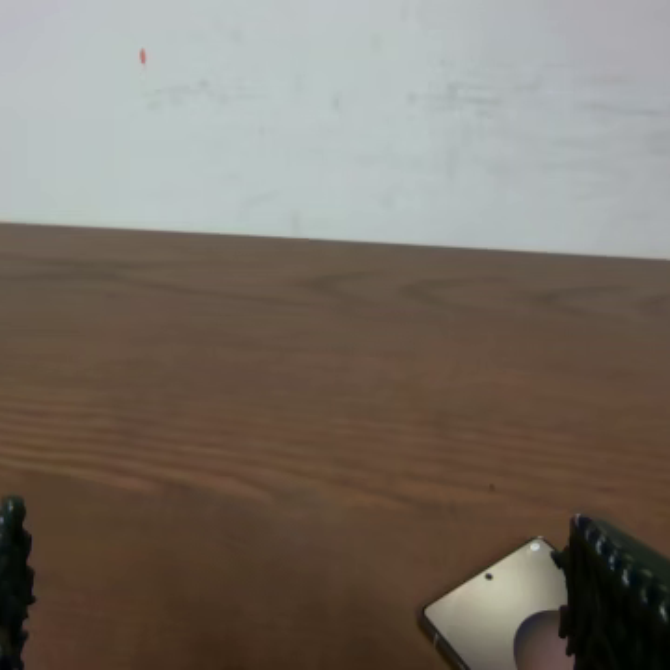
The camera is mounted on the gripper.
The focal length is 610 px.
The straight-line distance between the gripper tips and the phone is 8in.
